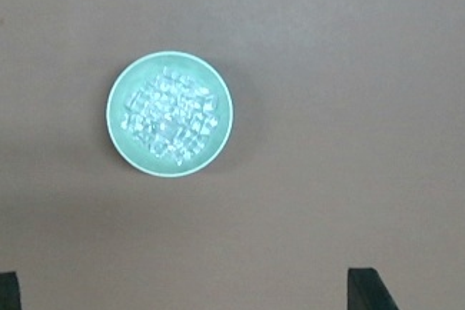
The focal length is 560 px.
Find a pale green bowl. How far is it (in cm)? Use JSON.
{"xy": [149, 67], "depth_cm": 62.2}
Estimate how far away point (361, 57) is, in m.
0.667
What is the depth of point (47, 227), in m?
0.641
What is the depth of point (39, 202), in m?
0.639
